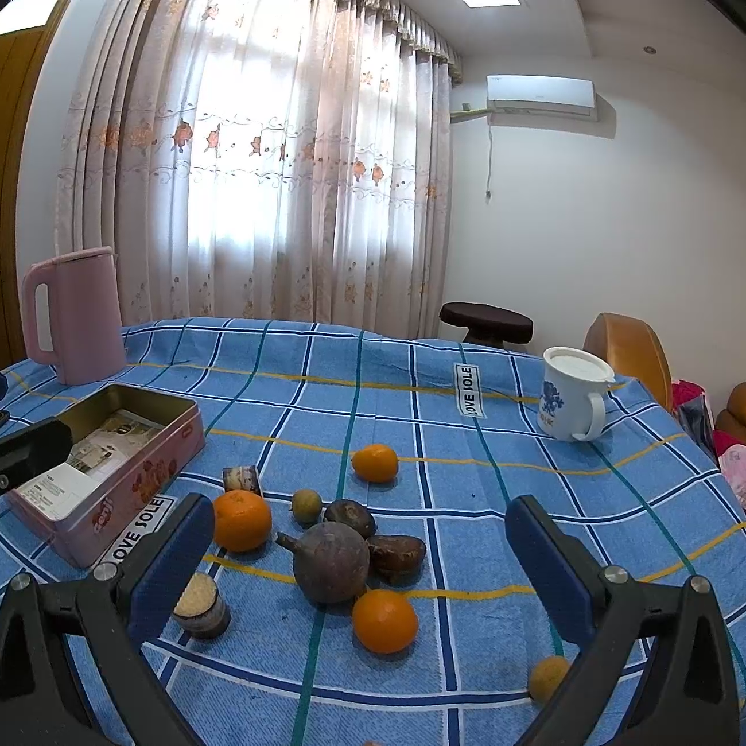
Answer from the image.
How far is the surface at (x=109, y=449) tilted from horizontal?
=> 1°
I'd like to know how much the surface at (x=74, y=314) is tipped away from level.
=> 87°
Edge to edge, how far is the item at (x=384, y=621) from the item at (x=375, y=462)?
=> 5 inches
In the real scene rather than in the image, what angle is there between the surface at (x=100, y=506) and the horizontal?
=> 85°
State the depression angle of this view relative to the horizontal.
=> 22°
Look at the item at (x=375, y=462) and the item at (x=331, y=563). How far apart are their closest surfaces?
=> 4 inches
